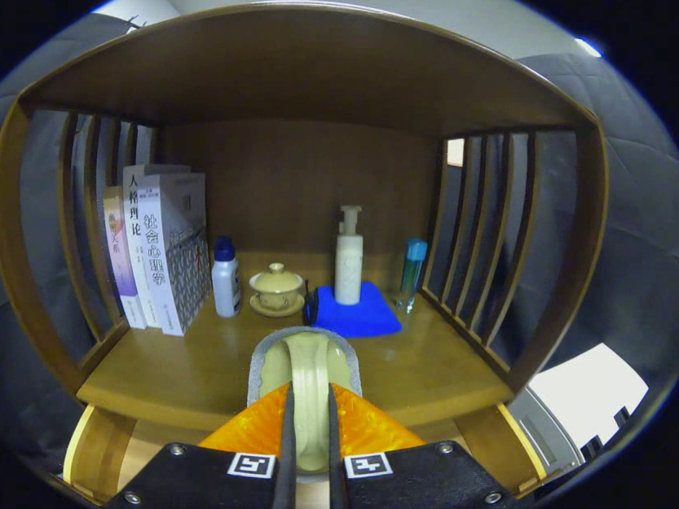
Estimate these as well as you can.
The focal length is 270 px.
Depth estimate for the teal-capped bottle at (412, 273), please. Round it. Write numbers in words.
Forty-four centimetres

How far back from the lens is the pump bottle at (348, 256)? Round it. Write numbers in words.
Forty-two centimetres

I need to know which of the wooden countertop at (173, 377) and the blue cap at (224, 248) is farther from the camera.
The blue cap

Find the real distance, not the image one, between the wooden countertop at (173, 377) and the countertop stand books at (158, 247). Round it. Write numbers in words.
Eighteen centimetres

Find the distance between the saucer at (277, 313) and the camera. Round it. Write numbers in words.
Thirty-eight centimetres

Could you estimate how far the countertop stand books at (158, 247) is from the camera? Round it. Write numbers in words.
Twenty-six centimetres

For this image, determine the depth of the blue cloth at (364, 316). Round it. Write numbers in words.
Thirty-nine centimetres

